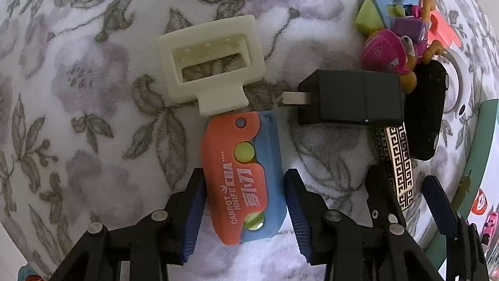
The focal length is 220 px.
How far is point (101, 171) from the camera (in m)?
0.117
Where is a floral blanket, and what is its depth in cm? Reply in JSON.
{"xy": [101, 15], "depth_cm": 12.4}
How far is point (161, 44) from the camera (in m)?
0.098
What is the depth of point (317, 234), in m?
0.069
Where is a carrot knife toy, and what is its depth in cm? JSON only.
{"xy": [241, 177], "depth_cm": 10.4}
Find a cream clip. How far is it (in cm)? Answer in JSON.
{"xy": [209, 58], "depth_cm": 12.0}
